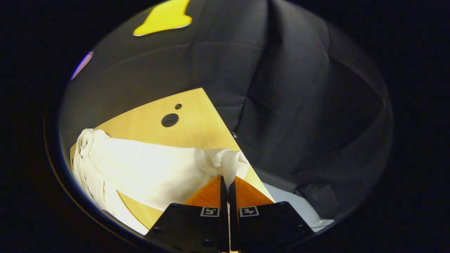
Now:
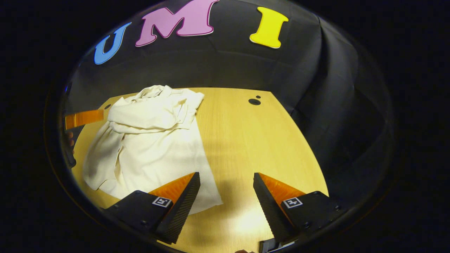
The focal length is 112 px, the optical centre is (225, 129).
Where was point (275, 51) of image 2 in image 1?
[186, 30]
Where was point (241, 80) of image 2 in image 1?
[152, 90]
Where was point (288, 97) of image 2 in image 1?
[232, 85]
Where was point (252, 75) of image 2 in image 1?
[163, 77]
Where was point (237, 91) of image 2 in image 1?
[153, 108]
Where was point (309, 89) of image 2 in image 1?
[262, 66]
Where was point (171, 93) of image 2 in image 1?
[95, 139]
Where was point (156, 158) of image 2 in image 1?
out of view
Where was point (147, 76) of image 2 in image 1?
out of view
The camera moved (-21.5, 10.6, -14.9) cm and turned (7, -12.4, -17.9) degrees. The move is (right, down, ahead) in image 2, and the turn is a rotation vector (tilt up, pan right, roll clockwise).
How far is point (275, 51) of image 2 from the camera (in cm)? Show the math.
In image 1: (186, 30)
Lens distortion: too large to triangulate
Estimated depth ≈ 37.9 cm
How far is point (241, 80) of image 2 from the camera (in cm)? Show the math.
In image 1: (152, 90)
Lens distortion: too large to triangulate
Estimated depth ≈ 53.0 cm
